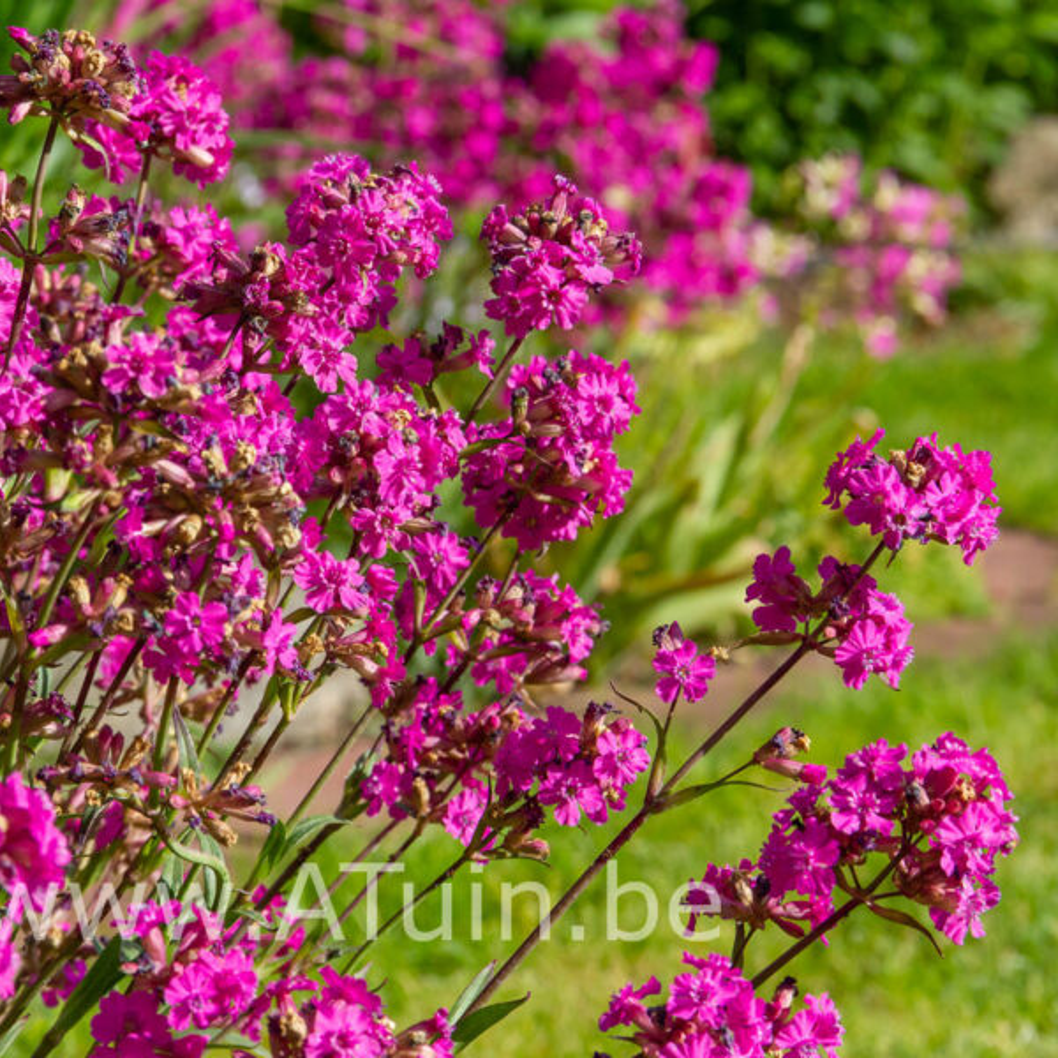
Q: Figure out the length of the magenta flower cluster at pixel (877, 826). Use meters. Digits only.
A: 0.100
